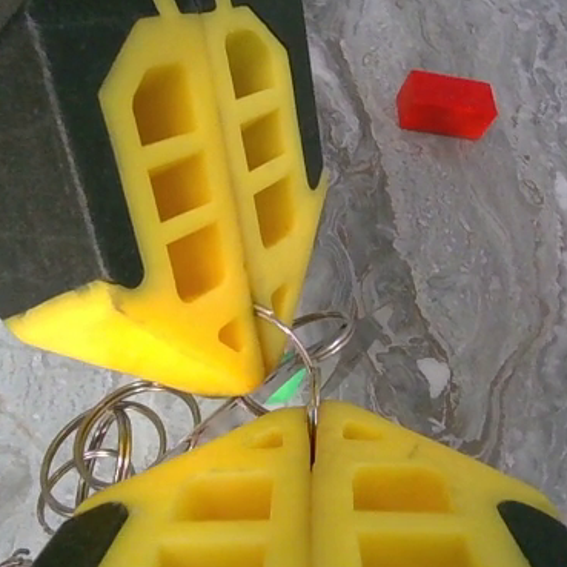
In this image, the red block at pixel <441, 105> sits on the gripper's right.
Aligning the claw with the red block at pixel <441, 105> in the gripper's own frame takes 9.0 cm right and 3.4 cm down.
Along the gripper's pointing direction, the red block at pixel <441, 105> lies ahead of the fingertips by 31.7 cm.
